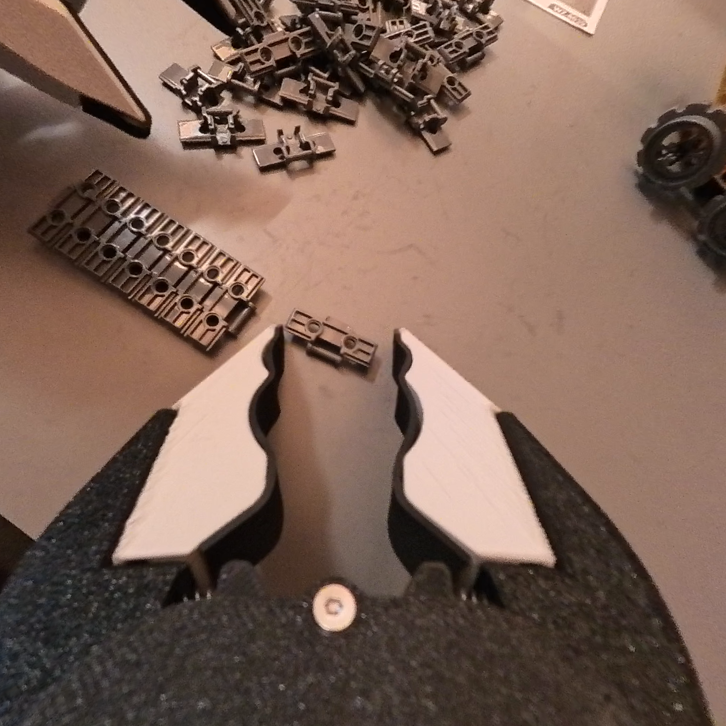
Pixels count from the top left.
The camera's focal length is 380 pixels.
1. Based on this photo, what's the distance between the single grey track link seen at 331,341 and the spot at pixel 108,476? (in inches) Round it. Leave out the unit.
4
2. closest to cam between the single grey track link seen at 331,341 and the spot at pixel 108,476?
spot at pixel 108,476
3. Which is more close to camera, the spot at pixel 195,441 or the spot at pixel 562,326?
spot at pixel 195,441
4. Farther one, the spot at pixel 611,266 or the spot at pixel 62,577?
spot at pixel 611,266
5. I want to know how far the spot at pixel 199,54 is from the spot at pixel 562,326. (in inches) Round it. Leave out the unit.
9
